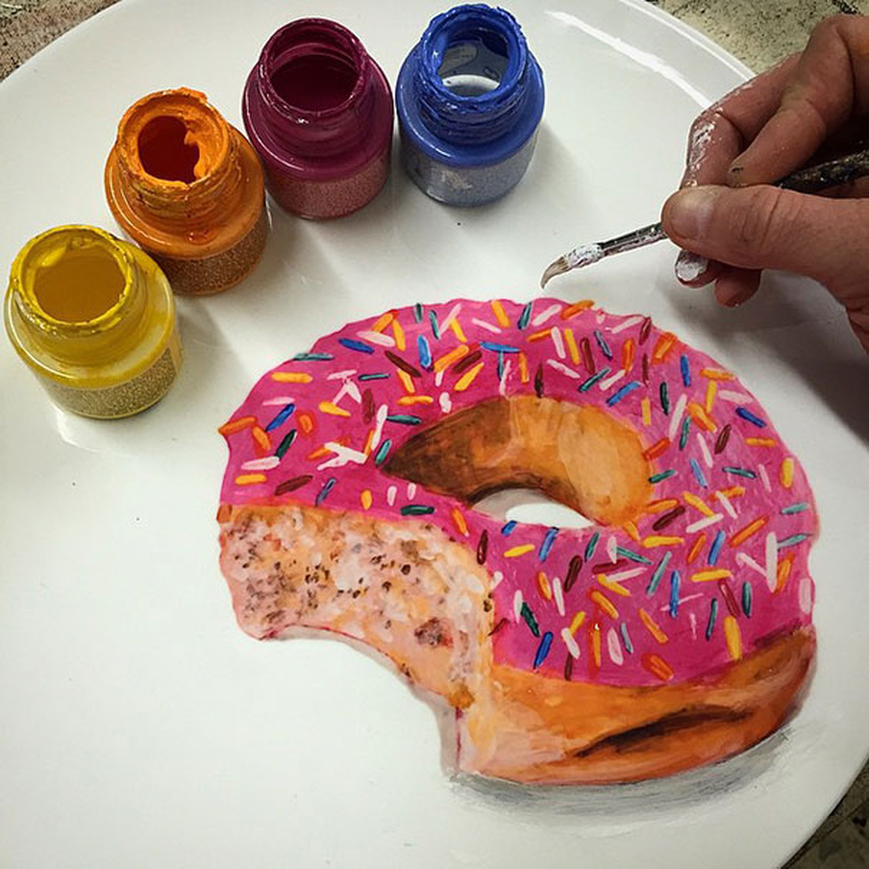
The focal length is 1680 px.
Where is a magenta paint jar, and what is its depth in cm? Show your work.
Pixel: (319, 119)
Edges: (303, 19), (335, 216)
Span in pixels = sqrt((335 - 303)**2 + (216 - 19)**2) = 200 px
Physical span ~ 6.0 cm
Distance from the camera = focal length * physical span / span in pixels = 1680 * 6.0 / 200 = 50.4 cm
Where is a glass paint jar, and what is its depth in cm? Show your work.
Pixel: (188, 191)
Edges: (148, 95), (229, 286)
Span in pixels = sqrt((229 - 148)**2 + (286 - 95)**2) = 207 px
Physical span ~ 6.1 cm
Distance from the camera = focal length * physical span / span in pixels = 1680 * 6.1 / 207 = 49.5 cm
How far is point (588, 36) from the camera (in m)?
0.559
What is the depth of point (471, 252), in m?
0.535
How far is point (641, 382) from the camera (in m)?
0.522
